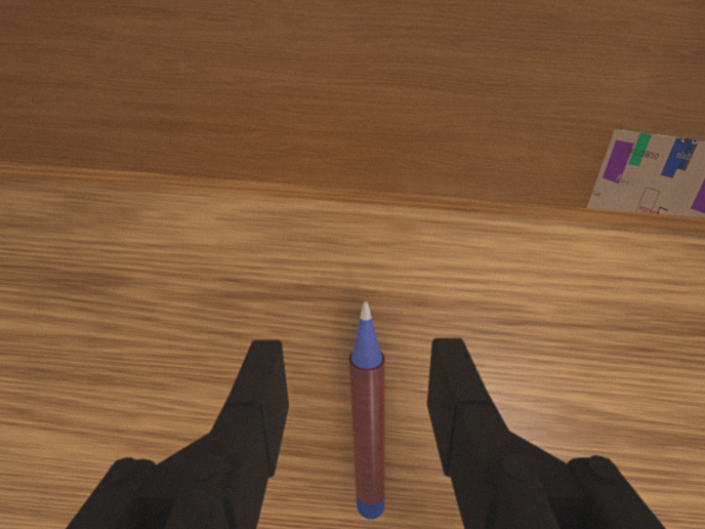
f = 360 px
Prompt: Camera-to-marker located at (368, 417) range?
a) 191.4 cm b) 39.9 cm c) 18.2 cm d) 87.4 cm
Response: c

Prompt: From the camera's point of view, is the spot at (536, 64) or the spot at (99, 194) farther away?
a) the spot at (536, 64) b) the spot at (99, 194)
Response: a

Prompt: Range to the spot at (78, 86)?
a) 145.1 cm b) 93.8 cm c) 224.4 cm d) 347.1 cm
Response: b

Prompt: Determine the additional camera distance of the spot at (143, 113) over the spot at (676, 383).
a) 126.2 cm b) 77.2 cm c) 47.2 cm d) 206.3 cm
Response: b

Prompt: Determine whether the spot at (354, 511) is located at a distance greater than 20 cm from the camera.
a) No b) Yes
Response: b

